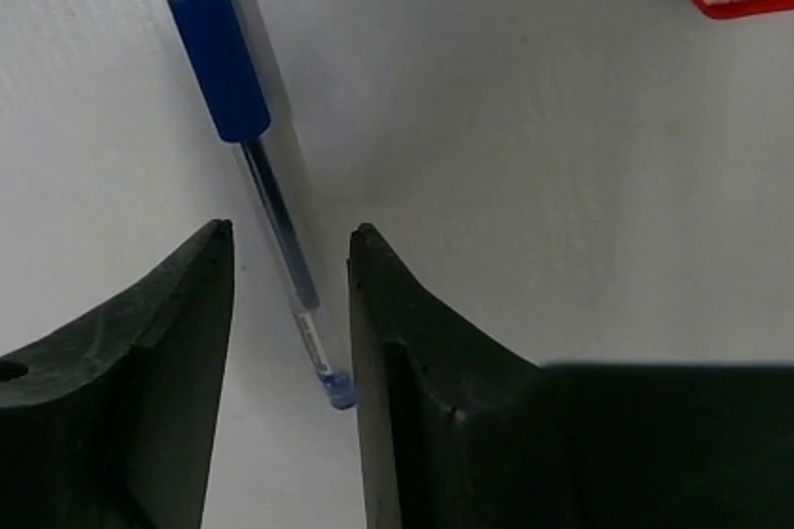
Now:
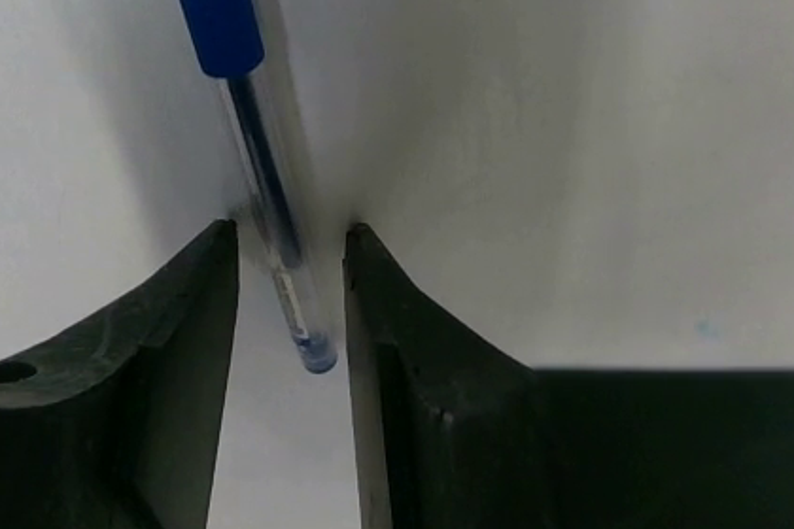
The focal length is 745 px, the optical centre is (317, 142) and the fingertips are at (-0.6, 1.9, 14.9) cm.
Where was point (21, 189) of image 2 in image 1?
[80, 239]
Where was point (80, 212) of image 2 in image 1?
[129, 258]
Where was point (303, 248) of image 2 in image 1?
[319, 287]
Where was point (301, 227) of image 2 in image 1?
[315, 267]
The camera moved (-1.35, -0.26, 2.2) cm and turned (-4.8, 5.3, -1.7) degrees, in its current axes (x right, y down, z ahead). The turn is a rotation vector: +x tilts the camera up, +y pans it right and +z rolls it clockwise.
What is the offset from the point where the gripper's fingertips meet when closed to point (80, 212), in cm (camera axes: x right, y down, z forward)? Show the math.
Same point in image 1: (129, 258)
Lens distortion: small
Corrected for the turn = (129, 258) rotated by (4.8, -5.3, 1.7) degrees = (53, 190)
Parallax in x = 53 - 80 = -27 px
Pixels from centre = 53 - 317 = -264 px
Depth = (focal length · move right - pixels from centre · move ahead) / parallax = (745 · (-1.35) - (-264) · 2.2) / (-27) = (-1005.75 - (-580.8)) / (-27) = -424.95 / (-27) = 15.7 cm
Right of the camera = (x - centre x) · depth / focal length = (80 - 317) · 15.7 / 745 = -5.0 cm
Down from the camera = (y - centre y) · depth / focal length = (212 - 142) · 15.7 / 745 = 1.5 cm
From the fingertips = (right, down, depth) - fingertips = (-5.0, 1.5, 15.7) - (-0.6, 1.9, 14.9) = (-4.4, -0.4, 0.8) cm
Would closing now pinch that exact spot? maybe
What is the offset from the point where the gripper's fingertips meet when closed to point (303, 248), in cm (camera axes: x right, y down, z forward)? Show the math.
Same point in image 1: (319, 287)
Lens distortion: small
Corrected for the turn = (319, 287) rotated by (4.8, -5.3, 1.7) degrees = (247, 223)
Parallax in x = 247 - 303 = -56 px
Pixels from centre = 247 - 317 = -70 px
Depth = (focal length · move right - pixels from centre · move ahead) / parallax = (745 · (-1.35) - (-70) · 2.2) / (-56) = (-1005.75 - (-154)) / (-56) = -851.75 / (-56) = 15.2 cm
Right of the camera = (x - centre x) · depth / focal length = (303 - 317) · 15.2 / 745 = -0.3 cm
Down from the camera = (y - centre y) · depth / focal length = (248 - 142) · 15.2 / 745 = 2.2 cm
From the fingertips = (right, down, depth) - fingertips = (-0.3, 2.2, 15.2) - (-0.6, 1.9, 14.9) = (0.3, 0.3, 0.3) cm
Would closing now pinch that exact spot? yes
